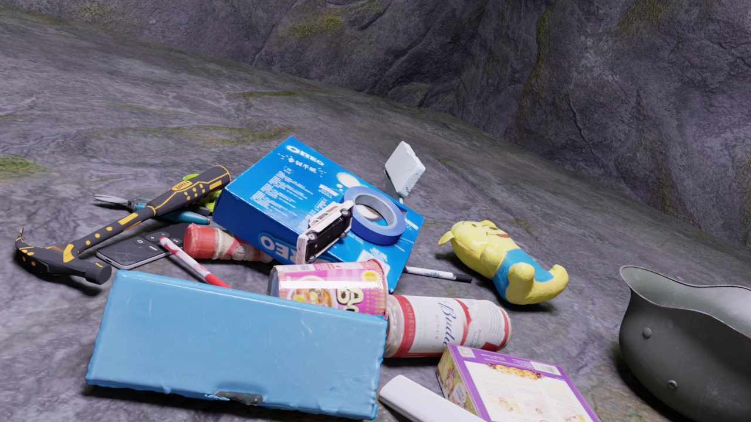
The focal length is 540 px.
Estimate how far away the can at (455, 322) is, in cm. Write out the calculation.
Opposite edges: (387, 326), (511, 332)
Real size ≈ 14.1 cm
Apparent size = √((511 - 387)² + (332 - 326)²) = 124 px
Depth = focal length · real size / apparent size = 540 · 14.1 / 124 = 61.4 cm
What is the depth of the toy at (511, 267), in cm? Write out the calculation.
Opposite edges: (450, 228), (557, 296)
Real size ≈ 20.7 cm
Apparent size = √((557 - 450)² + (296 - 228)²) = 127 px
Depth = focal length · real size / apparent size = 540 · 20.7 / 127 = 88.0 cm
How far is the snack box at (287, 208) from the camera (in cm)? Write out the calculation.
Opposite edges: (229, 183), (398, 282)
Real size ≈ 26.2 cm
Apparent size = √((398 - 229)² + (282 - 183)²) = 196 px
Depth = focal length · real size / apparent size = 540 · 26.2 / 196 = 72.2 cm
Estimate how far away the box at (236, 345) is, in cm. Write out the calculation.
Opposite edges: (99, 326), (381, 362)
Real size ≈ 25.4 cm
Apparent size = √((381 - 99)² + (362 - 326)²) = 284 px
Depth = focal length · real size / apparent size = 540 · 25.4 / 284 = 48.3 cm
